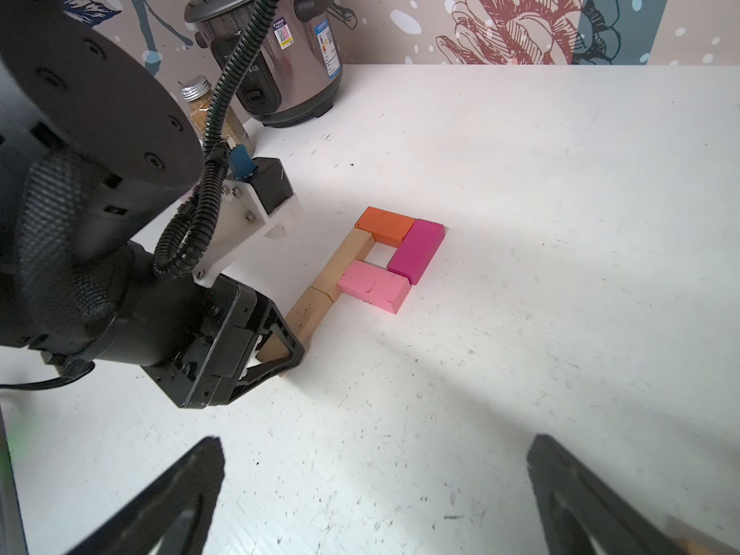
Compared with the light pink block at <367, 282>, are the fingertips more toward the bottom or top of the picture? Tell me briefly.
The fingertips are nearer the bottom of the picture than the light pink block at <367, 282>.
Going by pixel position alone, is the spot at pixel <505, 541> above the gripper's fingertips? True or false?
False.
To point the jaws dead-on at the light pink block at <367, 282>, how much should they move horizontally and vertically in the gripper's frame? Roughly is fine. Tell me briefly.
You'd move 1 cm to the left and 4 cm down.
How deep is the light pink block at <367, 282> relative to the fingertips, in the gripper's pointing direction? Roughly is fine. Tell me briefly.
18 cm ahead.
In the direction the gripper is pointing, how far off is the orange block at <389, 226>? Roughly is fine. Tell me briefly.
24 cm from the fingertips.
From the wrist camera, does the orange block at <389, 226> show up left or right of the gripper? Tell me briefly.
I'm going with right.
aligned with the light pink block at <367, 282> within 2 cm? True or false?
false
